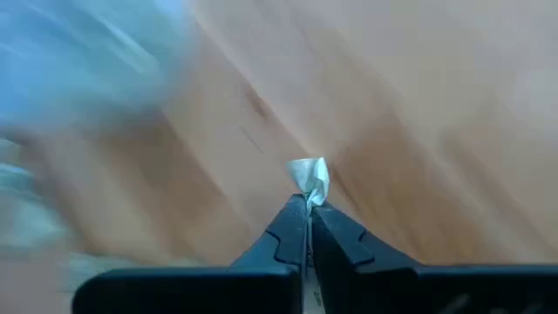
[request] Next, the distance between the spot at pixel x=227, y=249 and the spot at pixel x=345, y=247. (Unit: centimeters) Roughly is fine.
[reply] Around 9 centimeters.
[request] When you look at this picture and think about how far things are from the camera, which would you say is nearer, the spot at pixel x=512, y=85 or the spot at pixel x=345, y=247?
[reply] The spot at pixel x=345, y=247.
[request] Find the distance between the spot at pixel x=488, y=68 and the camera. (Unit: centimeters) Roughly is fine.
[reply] Around 12 centimeters.
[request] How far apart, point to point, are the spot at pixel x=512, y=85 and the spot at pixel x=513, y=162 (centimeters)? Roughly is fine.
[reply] Around 3 centimeters.
